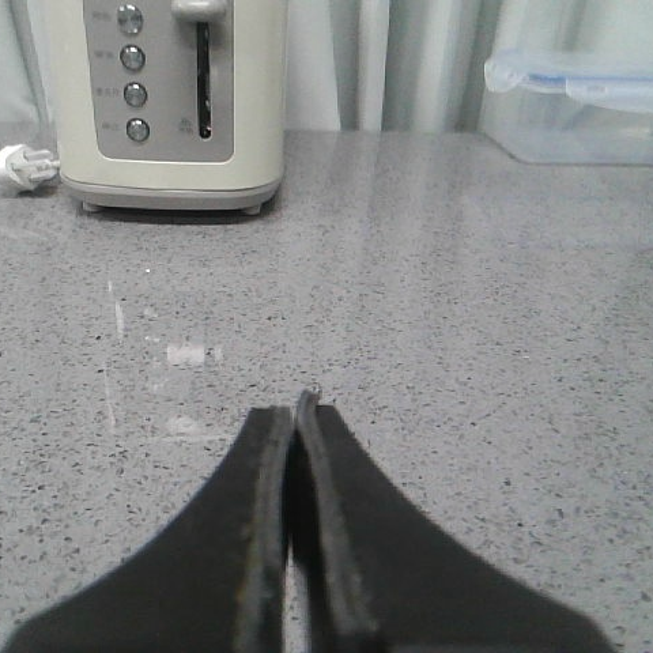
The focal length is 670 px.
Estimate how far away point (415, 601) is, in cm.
6.2
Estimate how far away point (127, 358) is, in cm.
30.4
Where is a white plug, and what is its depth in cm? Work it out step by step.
Position in the image: (19, 166)
Edge pixels: (23, 144), (23, 192)
Size in pixels = 192 − 144 = 48 px
True size ≈ 3.3 cm
Distance from the camera = focal length × true size ÷ size in pixels = 670 × 3.3 ÷ 48 = 46.1 cm
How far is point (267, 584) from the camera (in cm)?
6.8
